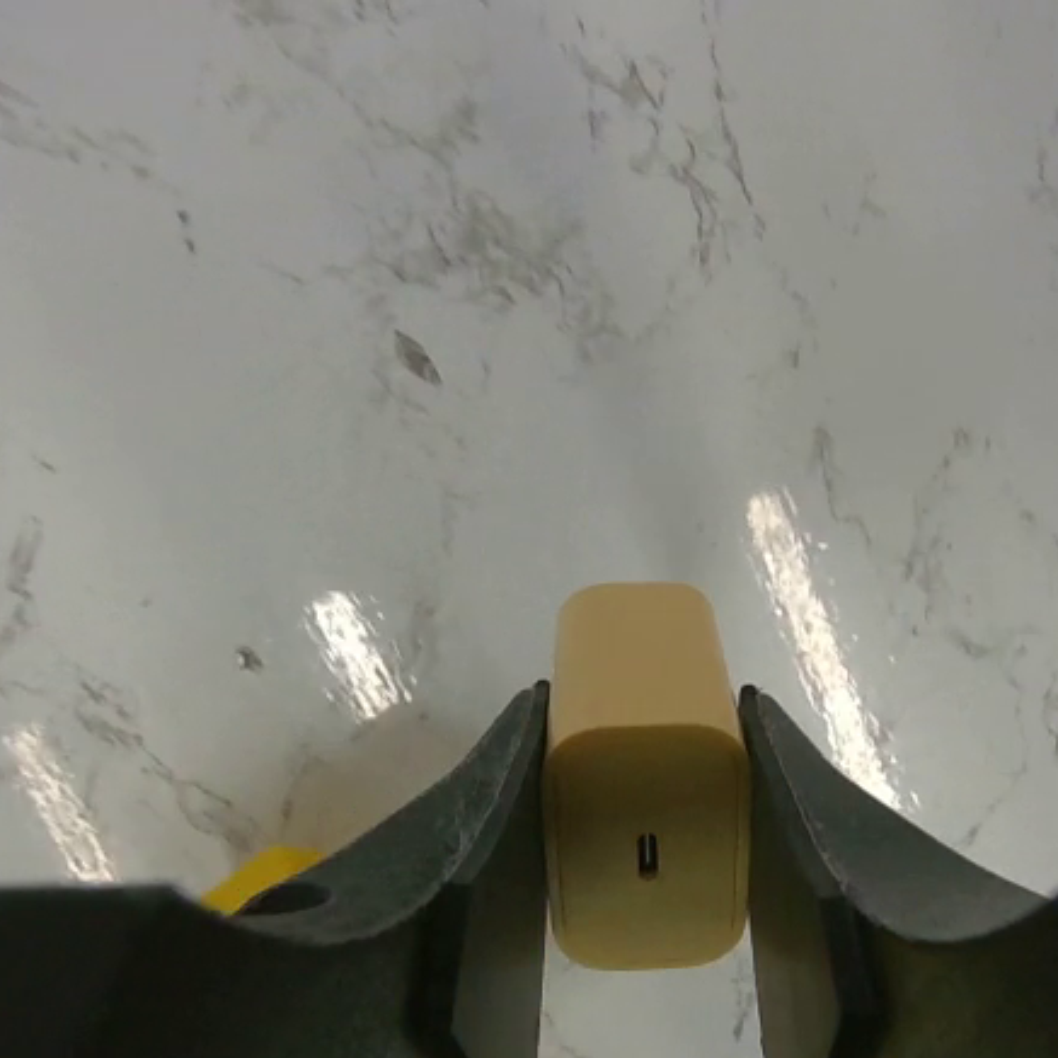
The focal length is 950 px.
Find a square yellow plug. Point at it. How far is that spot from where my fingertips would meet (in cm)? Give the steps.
Where the fingertips would meet: at (649, 715), depth ≈ 14.9 cm
Square yellow plug: at (647, 785), depth ≈ 11.3 cm
Forward = object depth − fingertip depth = 11.3 − 14.9 = -3.6 cm
Right of the fingertips ≈ 0.0 cm
Down from the fingertips ≈ 0.3 cm
Total distance = √(forward² + right² + down²) = √((-3.6)² + 0.0² + 0.3²) = 3.6 cm
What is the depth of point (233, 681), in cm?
22.2
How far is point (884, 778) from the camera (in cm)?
22.8
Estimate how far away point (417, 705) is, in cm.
22.3
